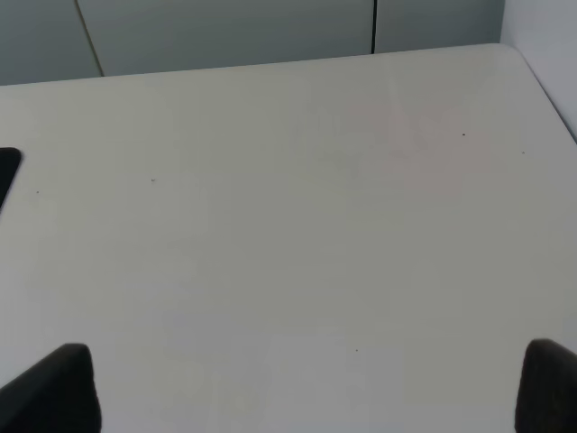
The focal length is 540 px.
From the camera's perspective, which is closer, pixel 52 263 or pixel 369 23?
pixel 52 263

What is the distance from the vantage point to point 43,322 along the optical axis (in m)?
0.436

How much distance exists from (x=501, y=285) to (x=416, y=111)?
227 millimetres

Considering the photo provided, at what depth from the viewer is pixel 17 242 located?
0.495 meters

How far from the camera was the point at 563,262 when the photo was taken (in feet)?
1.438

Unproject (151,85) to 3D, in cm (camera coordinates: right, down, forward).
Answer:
(-15.9, -16.0, 64.6)

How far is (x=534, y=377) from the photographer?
11.1 cm

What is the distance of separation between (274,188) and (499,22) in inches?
15.67

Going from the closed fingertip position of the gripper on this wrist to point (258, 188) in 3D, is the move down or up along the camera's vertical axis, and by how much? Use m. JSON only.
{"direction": "up", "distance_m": 0.061}

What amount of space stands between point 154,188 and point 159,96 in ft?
0.497

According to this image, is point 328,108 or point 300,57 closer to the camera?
point 328,108

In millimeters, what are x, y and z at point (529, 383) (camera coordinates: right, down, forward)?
(50, 34, 113)

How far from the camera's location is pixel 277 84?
63.1 centimetres

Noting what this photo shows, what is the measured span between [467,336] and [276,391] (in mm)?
145

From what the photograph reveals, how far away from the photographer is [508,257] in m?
0.445

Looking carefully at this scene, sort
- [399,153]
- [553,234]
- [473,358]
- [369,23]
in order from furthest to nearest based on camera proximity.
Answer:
[369,23] > [399,153] > [553,234] > [473,358]

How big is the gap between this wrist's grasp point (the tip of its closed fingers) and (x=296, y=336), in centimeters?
29.7

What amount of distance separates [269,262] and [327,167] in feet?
0.416

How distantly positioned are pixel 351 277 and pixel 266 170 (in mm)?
151

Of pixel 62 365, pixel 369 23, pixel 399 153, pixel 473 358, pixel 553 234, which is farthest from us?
pixel 369 23

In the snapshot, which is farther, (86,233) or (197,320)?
(86,233)

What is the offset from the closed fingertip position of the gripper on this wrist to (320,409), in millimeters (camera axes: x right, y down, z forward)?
(19, 98, 253)

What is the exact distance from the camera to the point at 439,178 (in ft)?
1.675

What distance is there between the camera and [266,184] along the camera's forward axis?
523 millimetres

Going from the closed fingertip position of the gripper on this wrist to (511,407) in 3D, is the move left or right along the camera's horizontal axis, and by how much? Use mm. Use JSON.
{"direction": "right", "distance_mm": 145}

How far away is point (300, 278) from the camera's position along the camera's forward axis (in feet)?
1.465

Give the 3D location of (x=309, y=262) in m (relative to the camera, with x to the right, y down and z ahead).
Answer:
(0.020, 0.036, 0.456)
